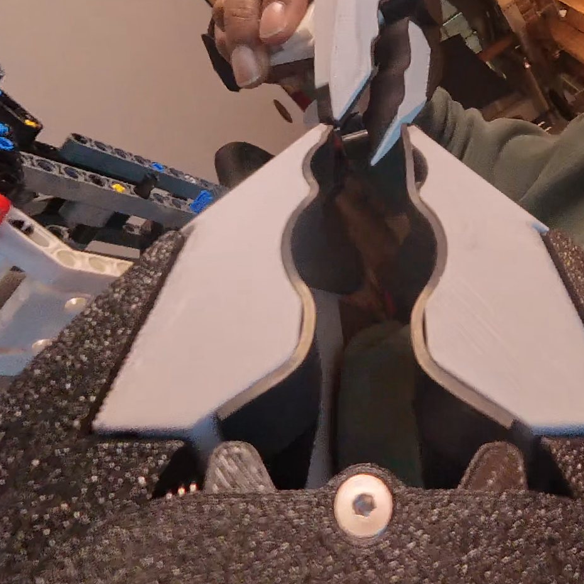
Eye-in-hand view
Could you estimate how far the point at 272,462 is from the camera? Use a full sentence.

The distance from the camera to the point at 272,462 is 27.9 cm.

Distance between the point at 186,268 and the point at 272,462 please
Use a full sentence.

The distance of the point at 186,268 from the point at 272,462 is about 20.4 cm.

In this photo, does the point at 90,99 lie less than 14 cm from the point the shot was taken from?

no

